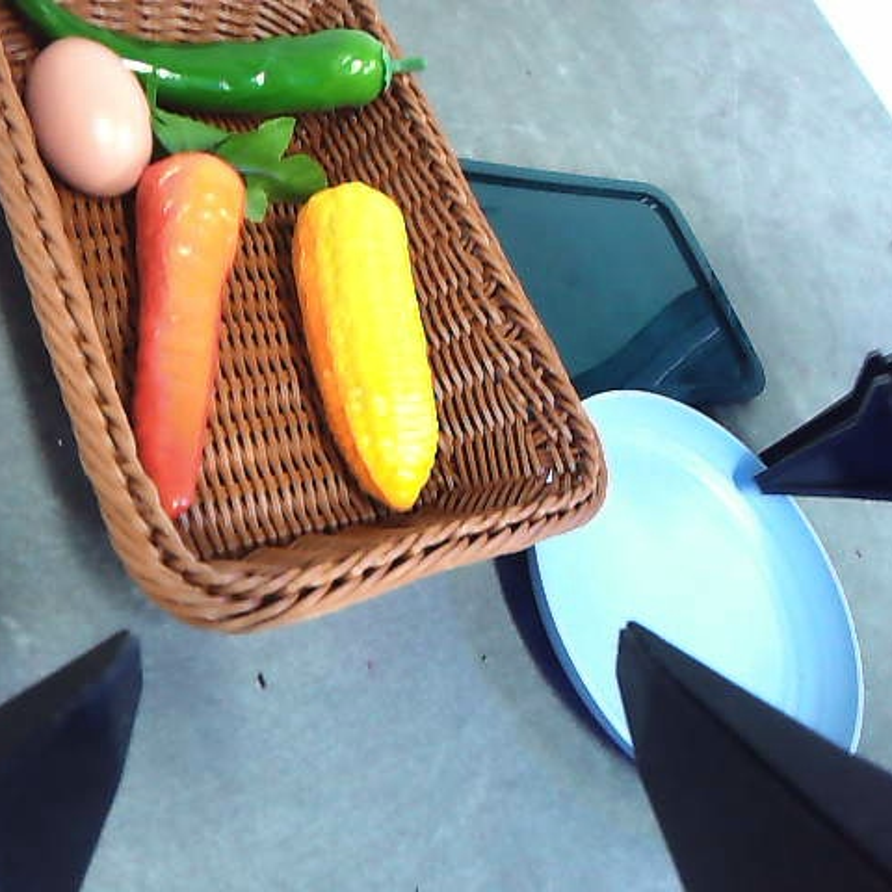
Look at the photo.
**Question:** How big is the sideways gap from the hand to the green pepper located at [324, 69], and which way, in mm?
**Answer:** 26 mm to the left or so.

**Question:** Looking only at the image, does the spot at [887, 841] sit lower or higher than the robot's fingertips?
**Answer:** The spot at [887, 841] is lower in the image.

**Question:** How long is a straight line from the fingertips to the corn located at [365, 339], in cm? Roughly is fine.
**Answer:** 20 cm.

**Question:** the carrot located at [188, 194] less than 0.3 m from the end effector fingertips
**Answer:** Yes.

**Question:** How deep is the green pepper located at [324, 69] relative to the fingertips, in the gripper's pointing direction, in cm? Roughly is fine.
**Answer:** The green pepper located at [324, 69]: 30 cm.

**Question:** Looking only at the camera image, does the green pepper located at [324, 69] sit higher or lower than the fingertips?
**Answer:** In the camera image, the green pepper located at [324, 69] appears higher than the fingertips.

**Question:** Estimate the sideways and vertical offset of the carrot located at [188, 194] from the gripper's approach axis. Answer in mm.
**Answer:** It's 71 mm to the left and 50 mm up.

